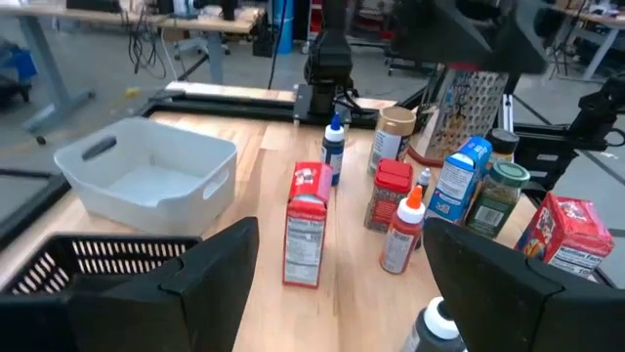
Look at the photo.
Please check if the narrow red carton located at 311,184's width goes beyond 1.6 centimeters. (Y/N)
Y
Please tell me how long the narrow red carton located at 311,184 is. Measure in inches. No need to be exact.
5 inches
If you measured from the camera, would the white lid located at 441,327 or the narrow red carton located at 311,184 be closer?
the white lid
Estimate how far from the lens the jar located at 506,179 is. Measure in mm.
392 millimeters
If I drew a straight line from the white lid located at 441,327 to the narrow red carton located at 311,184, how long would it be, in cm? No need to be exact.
16 centimeters
